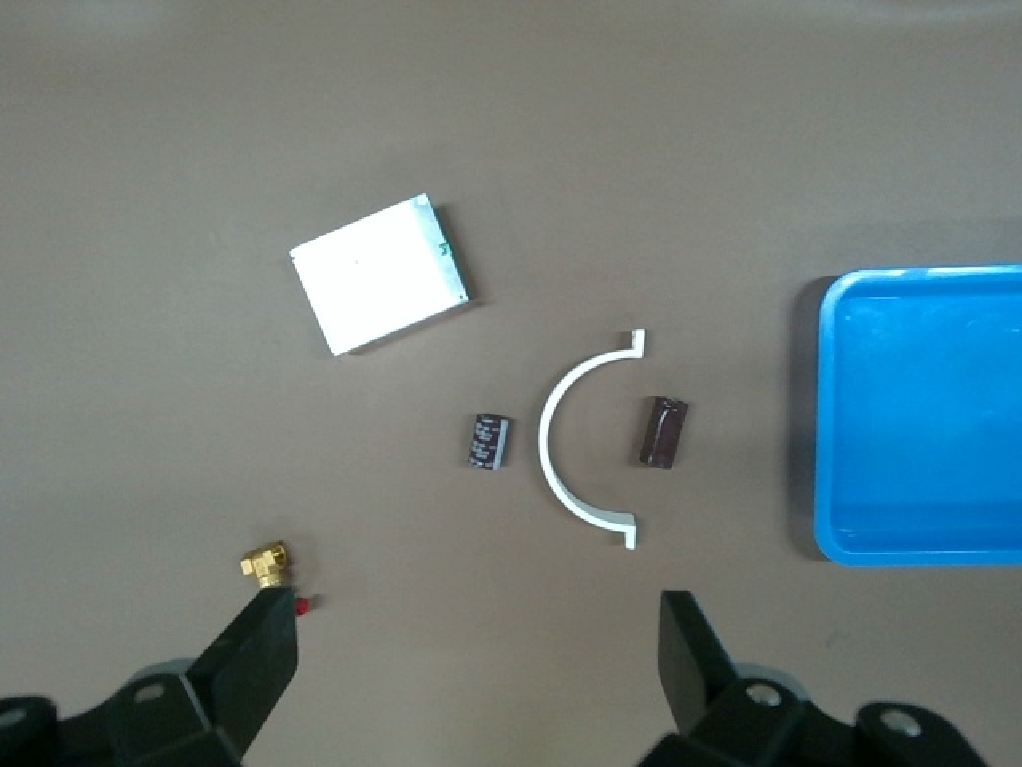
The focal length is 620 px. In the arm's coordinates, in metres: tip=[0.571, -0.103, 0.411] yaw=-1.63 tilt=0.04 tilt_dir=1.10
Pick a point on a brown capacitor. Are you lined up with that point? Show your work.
Brown capacitor: pixel (658, 454)
Going straight down, the gripper lands at: (522, 424)
Error right in the picture ≈ 0.123 m
Error up in the picture ≈ -0.026 m
Picture right, in the arm's axes = (cos(yaw), sin(yaw)) = (cos(-1.63), sin(-1.63)) = (-0.059, -0.998)
Picture up, in the arm's axes = (-sin(yaw), cos(yaw)) = (0.998, -0.059)
Move = error right × picture right + error up × picture up = 0.123 × (-0.059, -0.998) + (-0.026) × (0.998, -0.059) = (-0.033, -0.121) m
Goal = tip + move = (0.571, -0.103) + (-0.033, -0.121) = (0.538, -0.224) m
Length of the move = √((-0.033)² + (-0.121)²) = 0.125 m
Lined up (within 0.02 m)? 0.125 ≥ 0.02, so no
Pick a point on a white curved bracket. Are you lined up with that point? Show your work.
White curved bracket: pixel (612, 520)
Going straight down, the gripper lands at: (522, 424)
Error right in the picture ≈ 0.082 m
Error up in the picture ≈ -0.087 m
Picture right, in the arm's axes = (cos(yaw), sin(yaw)) = (cos(-1.63), sin(-1.63)) = (-0.059, -0.998)
Picture up, in the arm's axes = (-sin(yaw), cos(yaw)) = (0.998, -0.059)
Move = error right × picture right + error up × picture up = 0.082 × (-0.059, -0.998) + (-0.087) × (0.998, -0.059) = (-0.092, -0.077) m
Goal = tip + move = (0.571, -0.103) + (-0.092, -0.077) = (0.479, -0.180) m
Length of the move = √((-0.092)² + (-0.077)²) = 0.120 m
Lined up (within 0.02 m)? 0.120 ≥ 0.02, so no
